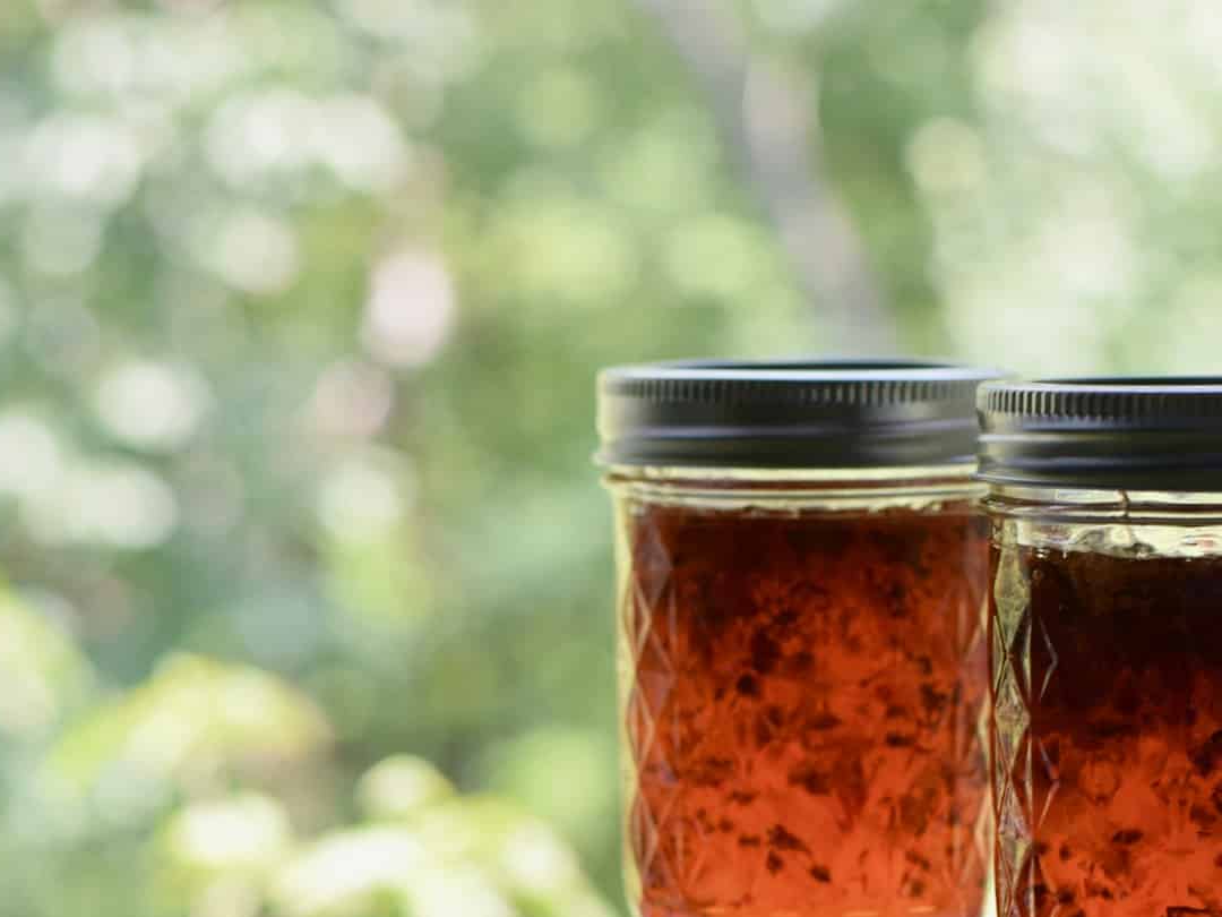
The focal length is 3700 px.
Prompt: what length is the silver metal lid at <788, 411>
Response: 6.4 centimeters

